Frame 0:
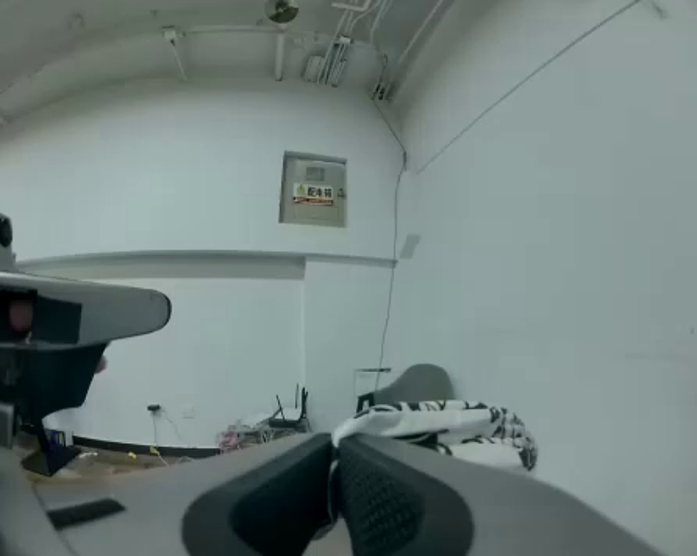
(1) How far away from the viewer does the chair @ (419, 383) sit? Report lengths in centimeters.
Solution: 126 cm
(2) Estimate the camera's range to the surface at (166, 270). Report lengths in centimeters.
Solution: 140 cm
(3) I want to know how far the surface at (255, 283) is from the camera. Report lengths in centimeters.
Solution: 158 cm
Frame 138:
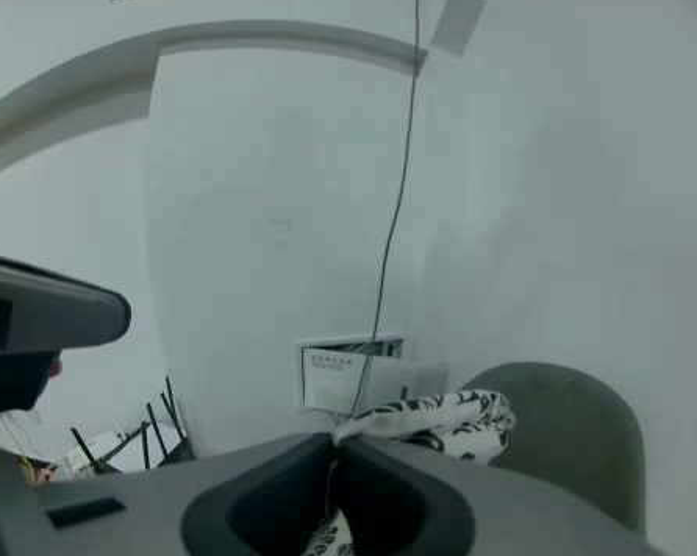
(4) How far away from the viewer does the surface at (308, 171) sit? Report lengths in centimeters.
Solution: 53 cm
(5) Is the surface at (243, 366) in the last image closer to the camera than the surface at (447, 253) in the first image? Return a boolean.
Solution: true
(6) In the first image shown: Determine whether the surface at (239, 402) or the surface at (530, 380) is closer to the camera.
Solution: the surface at (530, 380)
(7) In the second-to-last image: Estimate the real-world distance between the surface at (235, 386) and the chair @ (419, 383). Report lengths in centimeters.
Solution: 123 cm
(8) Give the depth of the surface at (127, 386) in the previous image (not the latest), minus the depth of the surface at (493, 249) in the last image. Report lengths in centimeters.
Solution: 67 cm
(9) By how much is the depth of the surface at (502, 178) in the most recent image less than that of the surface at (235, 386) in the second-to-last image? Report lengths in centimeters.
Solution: 95 cm
